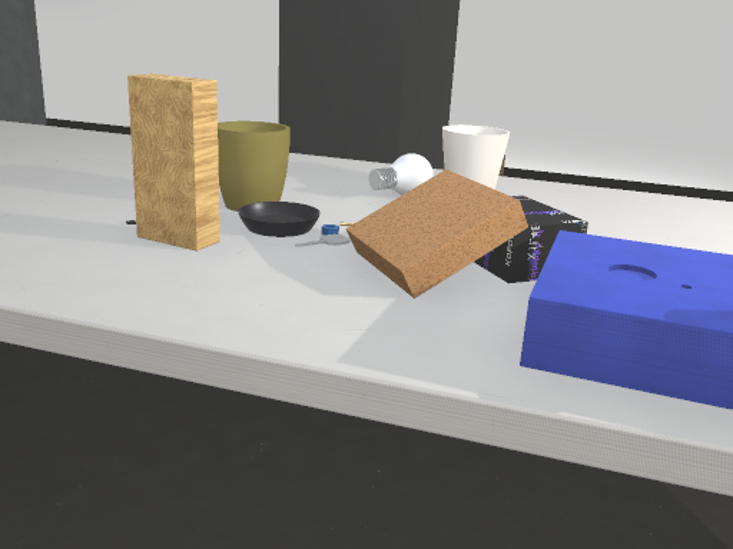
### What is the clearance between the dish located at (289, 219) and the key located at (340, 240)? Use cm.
1.7 centimeters

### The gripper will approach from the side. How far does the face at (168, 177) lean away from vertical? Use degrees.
0 degrees

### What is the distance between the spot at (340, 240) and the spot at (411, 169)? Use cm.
20.8 centimeters

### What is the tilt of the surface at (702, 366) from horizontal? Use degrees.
90 degrees

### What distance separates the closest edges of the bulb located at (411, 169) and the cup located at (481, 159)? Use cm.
1.8 centimeters

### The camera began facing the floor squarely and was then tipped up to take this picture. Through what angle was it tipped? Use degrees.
70 degrees

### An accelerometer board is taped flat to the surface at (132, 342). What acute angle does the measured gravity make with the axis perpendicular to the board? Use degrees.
89 degrees

